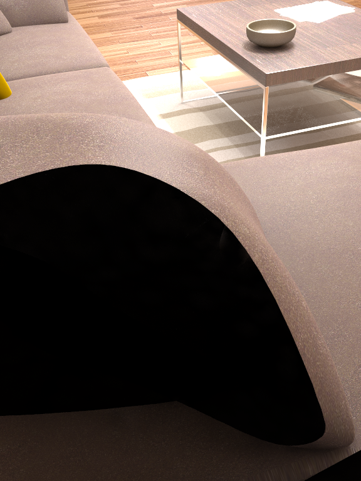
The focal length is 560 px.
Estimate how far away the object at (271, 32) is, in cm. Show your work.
Opposite edges: (246, 32), (295, 32)
Physical span ≈ 22.2 cm
Apparent span = 295 - 246 = 49 px
Depth = focal length · physical span / apparent span = 560 · 22.2 / 49 = 253.7 cm
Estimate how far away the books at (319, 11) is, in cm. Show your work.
Opposite edges: (274, 10), (354, 8)
Physical span ≈ 41.8 cm
Apparent span = √((354 - 274)² + (10 - 8)²) = 80 px
Depth = focal length · physical span / apparent span = 560 · 41.8 / 80 = 292.6 cm
